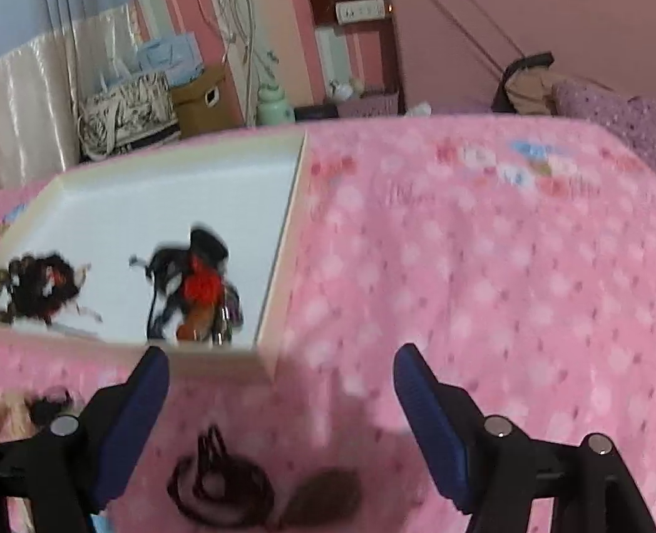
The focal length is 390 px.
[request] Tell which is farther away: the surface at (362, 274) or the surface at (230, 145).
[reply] The surface at (230, 145).
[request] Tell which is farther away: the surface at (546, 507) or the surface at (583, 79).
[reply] The surface at (583, 79).
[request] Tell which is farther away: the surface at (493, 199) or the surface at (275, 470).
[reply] The surface at (493, 199).
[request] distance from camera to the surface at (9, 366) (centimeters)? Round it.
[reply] ~22 centimeters.
